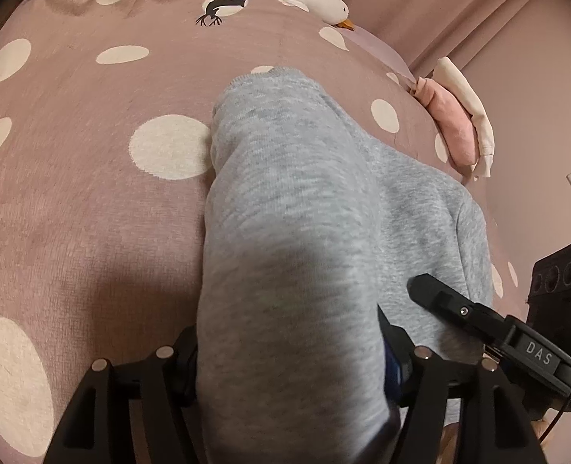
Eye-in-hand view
the spot at (264,205)/the spot at (211,112) closer to camera: the spot at (264,205)
sensor-to-spot at (229,72) distance: 23.6 cm
the spot at (244,171) z distance from camera: 9.0 cm
depth to the spot at (329,206): 7.9 cm
sensor-to-spot at (130,373) distance: 6.2 cm
